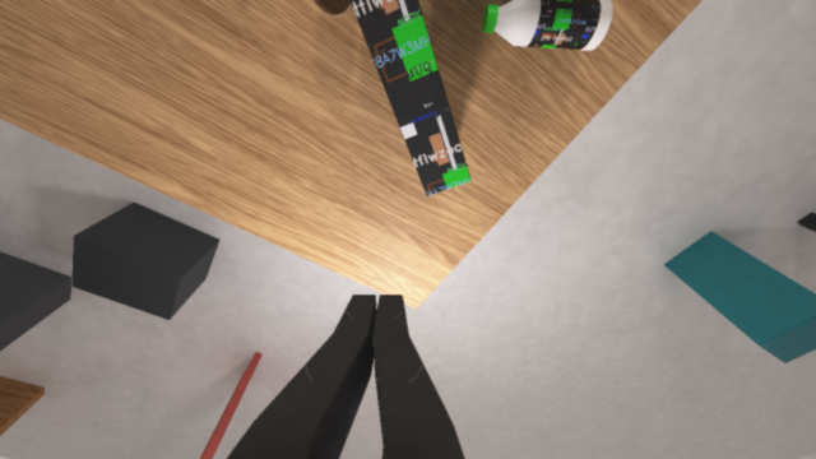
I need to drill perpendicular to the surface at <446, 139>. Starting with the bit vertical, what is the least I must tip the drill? 0 deg.
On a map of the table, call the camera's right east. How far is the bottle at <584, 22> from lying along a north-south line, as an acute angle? 87 deg.
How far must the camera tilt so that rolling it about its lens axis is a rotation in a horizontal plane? 32 deg.
